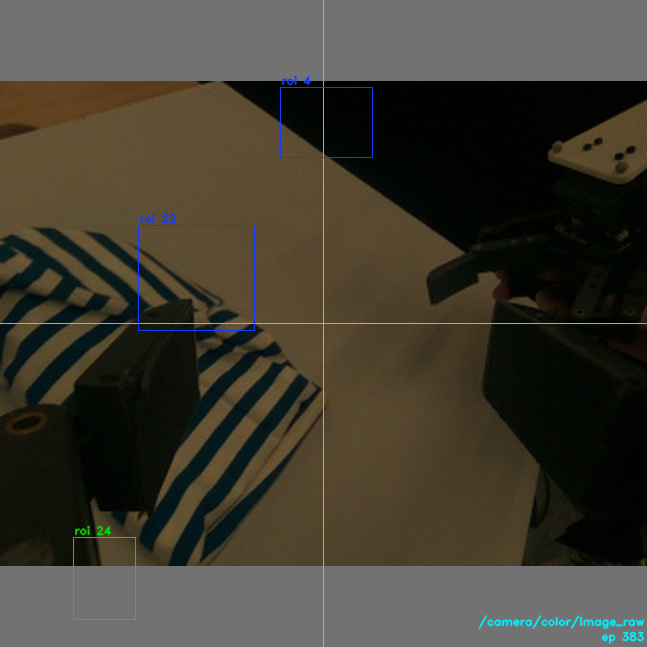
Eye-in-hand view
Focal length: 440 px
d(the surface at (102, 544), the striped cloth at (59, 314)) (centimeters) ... 12
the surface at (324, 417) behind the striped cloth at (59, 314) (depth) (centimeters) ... 7
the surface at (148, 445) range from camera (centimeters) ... 7
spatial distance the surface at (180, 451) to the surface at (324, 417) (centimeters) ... 10
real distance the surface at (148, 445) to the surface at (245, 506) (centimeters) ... 19
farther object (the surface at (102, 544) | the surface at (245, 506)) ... surface at (245, 506)
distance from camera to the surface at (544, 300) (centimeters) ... 33
